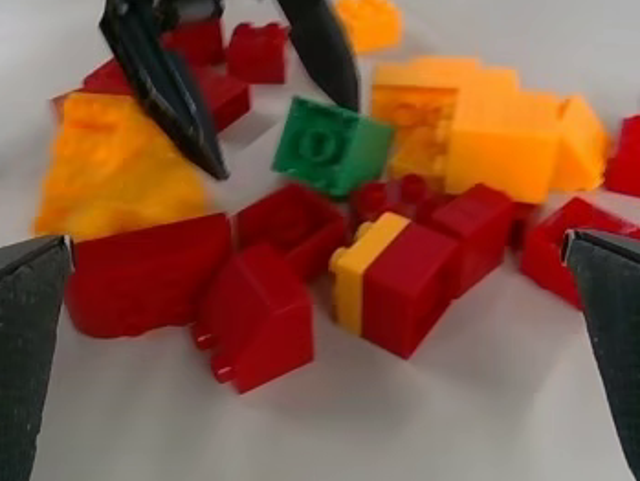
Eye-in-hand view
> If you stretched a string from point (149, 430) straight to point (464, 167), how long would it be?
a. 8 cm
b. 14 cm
b
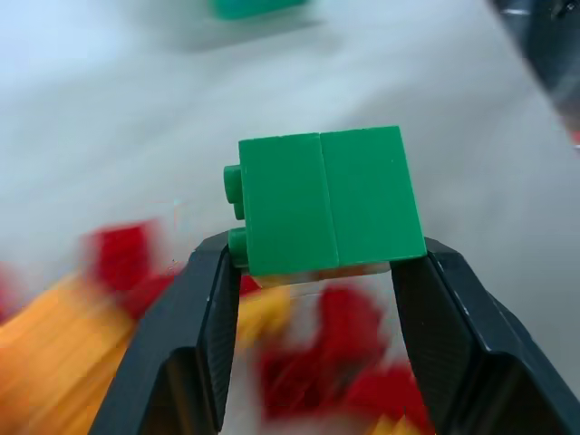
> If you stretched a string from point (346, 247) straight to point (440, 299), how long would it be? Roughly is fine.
2 cm
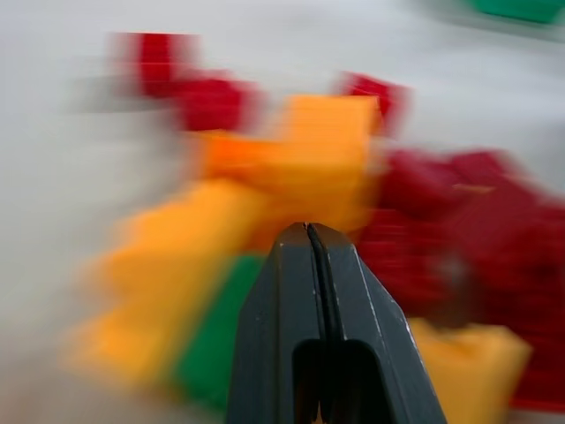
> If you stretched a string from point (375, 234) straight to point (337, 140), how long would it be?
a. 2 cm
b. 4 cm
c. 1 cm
b
